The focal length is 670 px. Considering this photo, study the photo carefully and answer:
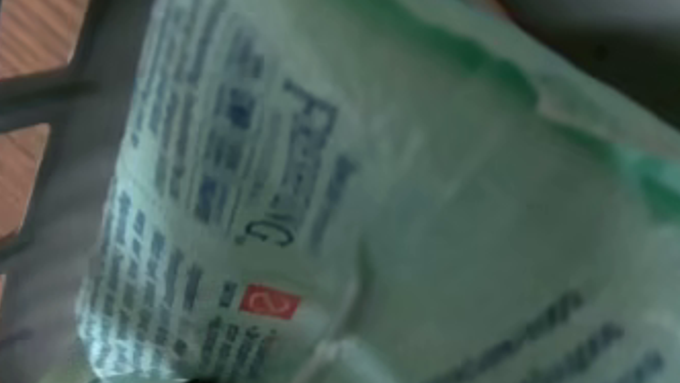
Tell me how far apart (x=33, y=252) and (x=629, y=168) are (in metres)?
0.107

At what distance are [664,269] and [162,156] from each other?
56 millimetres

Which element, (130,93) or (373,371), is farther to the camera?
(130,93)

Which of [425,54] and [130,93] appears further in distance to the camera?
[130,93]

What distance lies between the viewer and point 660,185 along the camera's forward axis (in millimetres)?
65

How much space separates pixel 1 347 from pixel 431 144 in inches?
4.40

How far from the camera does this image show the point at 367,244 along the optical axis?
76 millimetres

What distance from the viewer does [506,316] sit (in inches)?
2.71

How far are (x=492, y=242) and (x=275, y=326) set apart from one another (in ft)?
0.096

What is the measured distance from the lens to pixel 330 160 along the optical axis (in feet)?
0.240

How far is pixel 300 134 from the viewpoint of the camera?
0.239 feet

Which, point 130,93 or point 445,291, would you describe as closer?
point 445,291

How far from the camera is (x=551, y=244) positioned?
0.067 metres

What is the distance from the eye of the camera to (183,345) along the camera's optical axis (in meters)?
0.088

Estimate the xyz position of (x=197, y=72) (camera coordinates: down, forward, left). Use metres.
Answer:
(-0.013, 0.074, 0.015)

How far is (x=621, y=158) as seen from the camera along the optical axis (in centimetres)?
6.6

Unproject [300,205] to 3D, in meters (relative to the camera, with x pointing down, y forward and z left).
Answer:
(0.002, 0.076, 0.004)

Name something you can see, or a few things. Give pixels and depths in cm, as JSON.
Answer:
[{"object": "pale green printed pouch", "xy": [560, 330], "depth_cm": 6.6}]
